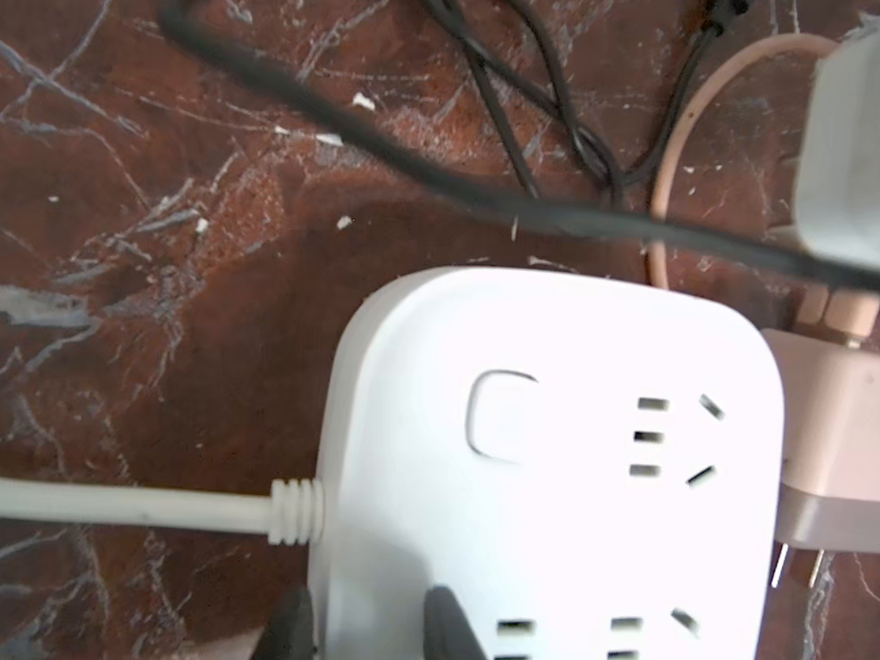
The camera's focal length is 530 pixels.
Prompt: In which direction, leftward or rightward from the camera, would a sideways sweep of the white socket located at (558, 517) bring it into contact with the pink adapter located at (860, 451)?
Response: rightward

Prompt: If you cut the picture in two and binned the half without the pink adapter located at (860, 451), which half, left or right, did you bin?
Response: left

